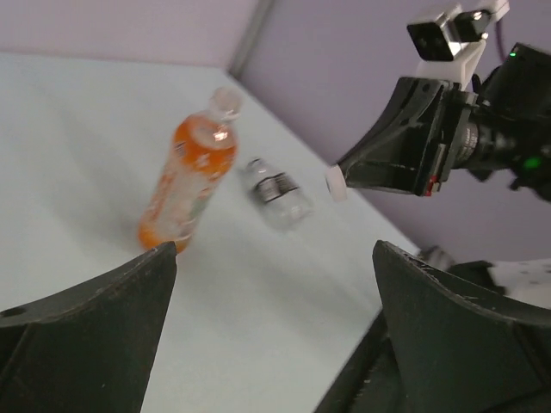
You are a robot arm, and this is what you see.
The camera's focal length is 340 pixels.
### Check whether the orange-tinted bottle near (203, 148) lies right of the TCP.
nope

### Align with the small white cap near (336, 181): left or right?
Should be right.

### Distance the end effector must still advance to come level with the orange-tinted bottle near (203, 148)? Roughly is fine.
The orange-tinted bottle near (203, 148) is 0.16 m ahead.

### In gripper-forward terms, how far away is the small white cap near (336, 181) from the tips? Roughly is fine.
Something like 0.12 m.

